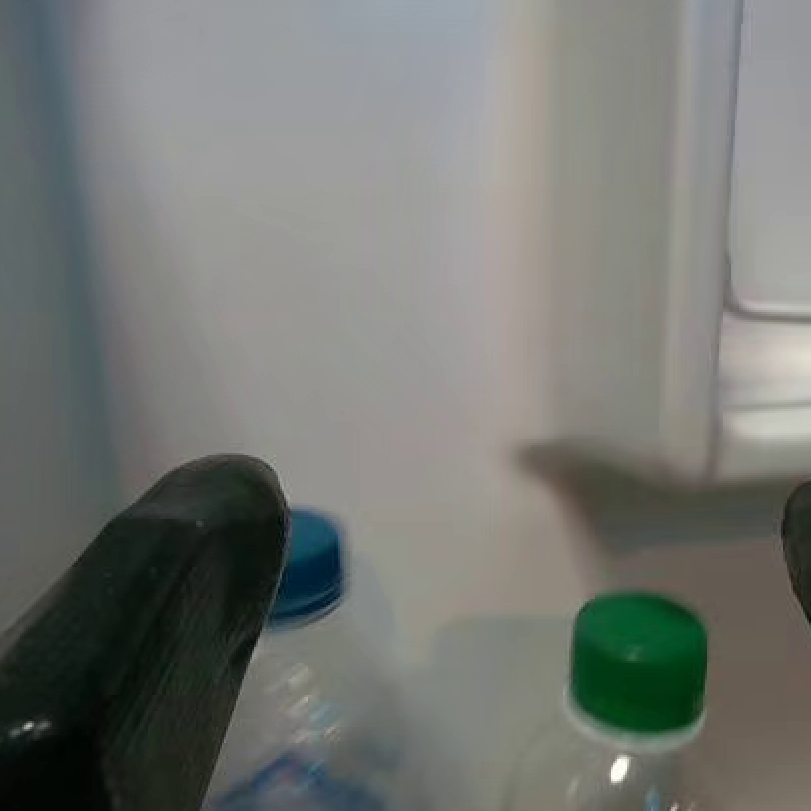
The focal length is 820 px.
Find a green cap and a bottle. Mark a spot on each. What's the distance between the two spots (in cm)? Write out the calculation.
Green cap: pixel (638, 666), depth ~ 17.6 cm
Bottle: pixel (314, 798), depth ~ 18.2 cm
Difference in the image plane ~ 7.8 cm
Depth difference = 18.2 - 17.6 = 0.6 cm
Total distance = sqrt(difference in the image plane**2 + depth difference**2) = sqrt(7.8**2 + 0.6**2) = 7.8 cm
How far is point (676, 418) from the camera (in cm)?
14.9
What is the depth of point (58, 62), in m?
0.166
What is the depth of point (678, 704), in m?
0.178
